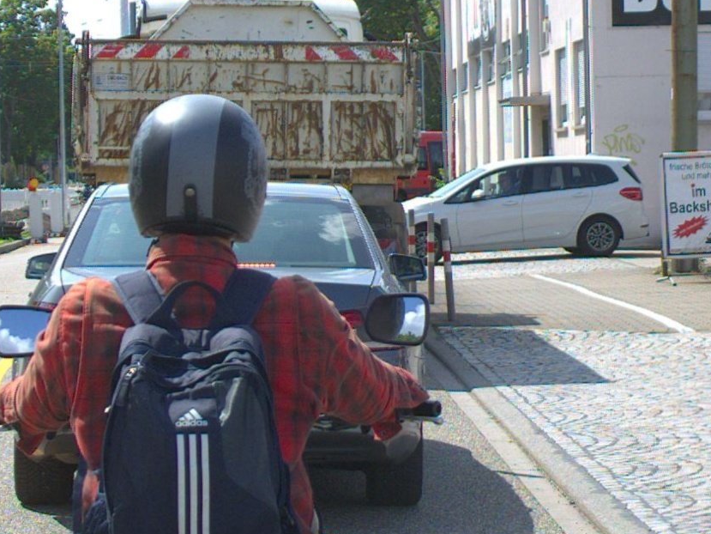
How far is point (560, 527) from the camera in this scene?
42.0 feet

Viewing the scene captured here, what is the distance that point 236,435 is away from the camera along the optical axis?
4.60m

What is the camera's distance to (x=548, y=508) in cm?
1344

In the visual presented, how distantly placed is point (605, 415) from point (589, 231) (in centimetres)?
2876

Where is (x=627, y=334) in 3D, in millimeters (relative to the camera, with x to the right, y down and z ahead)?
(2334, 577, 25264)

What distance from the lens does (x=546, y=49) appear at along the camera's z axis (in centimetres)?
6190

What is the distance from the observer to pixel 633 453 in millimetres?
15441

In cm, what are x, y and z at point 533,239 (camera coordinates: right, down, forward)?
(281, -43, 4631)

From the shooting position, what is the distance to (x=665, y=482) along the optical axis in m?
13.9

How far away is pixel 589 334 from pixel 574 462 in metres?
10.1

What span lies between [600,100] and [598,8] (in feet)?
5.39

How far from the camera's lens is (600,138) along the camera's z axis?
174 feet

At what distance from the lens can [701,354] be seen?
74.1 feet

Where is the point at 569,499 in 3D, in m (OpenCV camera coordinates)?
(1.01, 1.09, 13.90)

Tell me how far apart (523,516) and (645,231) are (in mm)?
33518

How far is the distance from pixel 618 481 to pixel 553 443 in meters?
2.02

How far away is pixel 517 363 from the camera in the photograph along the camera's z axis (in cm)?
2245

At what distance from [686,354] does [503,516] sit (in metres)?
9.73
